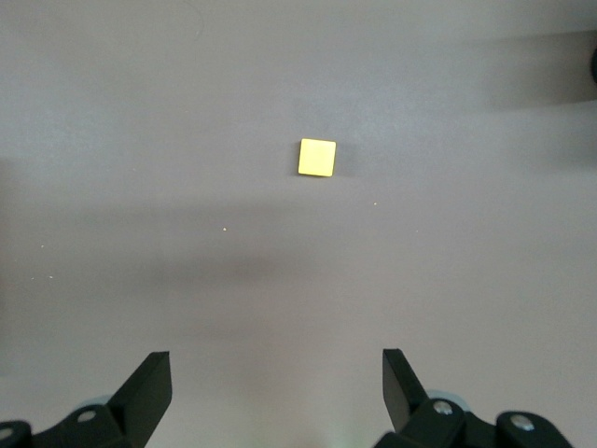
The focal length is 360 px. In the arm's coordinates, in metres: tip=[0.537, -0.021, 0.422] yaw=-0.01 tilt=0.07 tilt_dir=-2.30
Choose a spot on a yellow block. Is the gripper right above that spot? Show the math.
Yellow block: at (318, 153)
Spot straight below the gripper: (304, 217)
Error right in the image ≈ 0.023 m
Error up in the image ≈ 0.100 m
Image right, in the arm's axes = (cos(yaw), sin(yaw)) = (cos(-0.01), sin(-0.01)) = (1.000, -0.010)
Image up, in the arm's axes = (-sin(yaw), cos(yaw)) = (0.010, 1.000)
Move = error right * image right + error up * image up = 0.023 * (1.000, -0.010) + 0.100 * (0.010, 1.000) = (0.024, 0.100) m
Goal = tip + move = (0.537, -0.021) + (0.024, 0.100) = (0.561, 0.079) m
Distance to move = sqrt(0.024^2 + 0.100^2) = 0.103 m
Lined up (within 0.02 m)? 0.103 >= 0.02, so no
